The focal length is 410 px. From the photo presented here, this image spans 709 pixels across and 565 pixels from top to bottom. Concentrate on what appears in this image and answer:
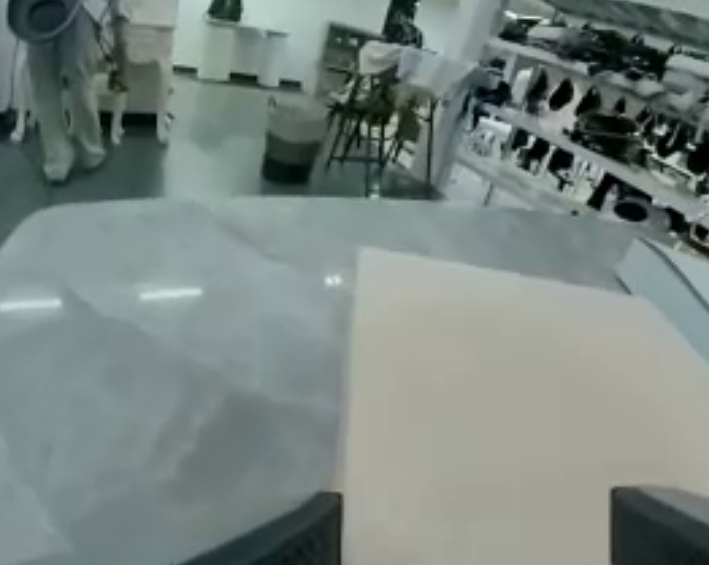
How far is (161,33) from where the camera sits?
2354mm

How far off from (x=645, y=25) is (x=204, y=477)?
283.9cm

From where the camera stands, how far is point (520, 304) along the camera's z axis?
239mm

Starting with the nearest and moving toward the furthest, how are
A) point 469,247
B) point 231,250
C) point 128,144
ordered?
1. point 231,250
2. point 469,247
3. point 128,144

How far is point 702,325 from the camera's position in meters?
0.291

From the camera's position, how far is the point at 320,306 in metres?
0.294

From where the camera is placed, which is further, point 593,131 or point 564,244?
point 593,131

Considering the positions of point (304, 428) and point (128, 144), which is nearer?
point (304, 428)

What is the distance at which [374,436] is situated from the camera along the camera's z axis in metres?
0.147

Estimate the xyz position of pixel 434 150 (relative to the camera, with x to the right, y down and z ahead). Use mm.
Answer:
(543, -962, 2829)

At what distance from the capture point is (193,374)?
22.2 centimetres

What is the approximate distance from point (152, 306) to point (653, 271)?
1.593ft

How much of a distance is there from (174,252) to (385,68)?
205.3cm

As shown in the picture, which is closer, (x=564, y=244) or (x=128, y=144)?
(x=564, y=244)

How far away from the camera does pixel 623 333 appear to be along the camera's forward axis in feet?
0.745

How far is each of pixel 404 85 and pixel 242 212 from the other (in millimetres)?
1775

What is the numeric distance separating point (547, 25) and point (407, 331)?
8.722 feet

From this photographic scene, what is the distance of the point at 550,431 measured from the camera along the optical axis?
15.6 cm

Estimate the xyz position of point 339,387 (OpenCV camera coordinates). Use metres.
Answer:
(-0.010, 0.059, 0.229)

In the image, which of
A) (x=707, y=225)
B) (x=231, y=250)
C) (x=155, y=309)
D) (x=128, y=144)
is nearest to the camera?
(x=155, y=309)

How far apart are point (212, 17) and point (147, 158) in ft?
10.888

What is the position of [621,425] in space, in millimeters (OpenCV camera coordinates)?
(123, 70, 159)

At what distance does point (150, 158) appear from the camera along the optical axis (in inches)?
97.15
